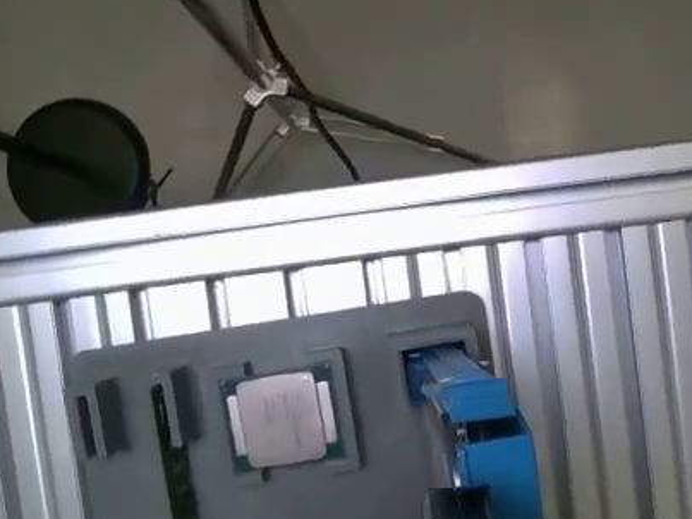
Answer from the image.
Point to the green memory stick, then give the depth in centimeters.
184,511, 31.8 centimetres
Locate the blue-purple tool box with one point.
I can't spot any blue-purple tool box.
Tell me how far into the scene the square silver chip sits, measured from the camera. (in centimeters) Use a full sentence.
The square silver chip lies at roughly 31.5 centimetres from the camera.
